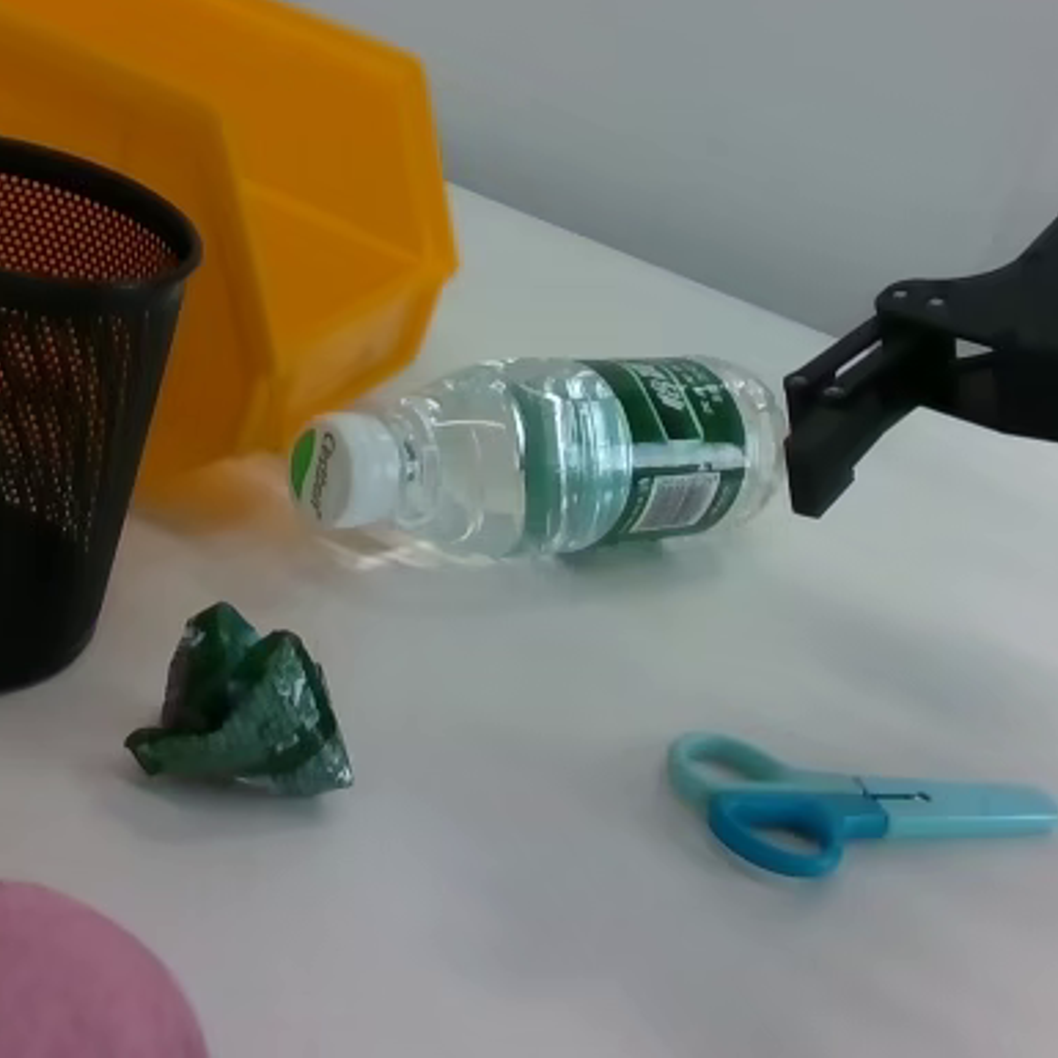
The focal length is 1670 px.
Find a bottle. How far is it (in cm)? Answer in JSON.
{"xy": [531, 454], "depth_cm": 48.1}
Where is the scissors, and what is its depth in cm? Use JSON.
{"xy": [823, 809], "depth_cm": 42.6}
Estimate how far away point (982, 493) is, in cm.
70.1
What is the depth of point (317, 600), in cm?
46.0
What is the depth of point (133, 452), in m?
0.380
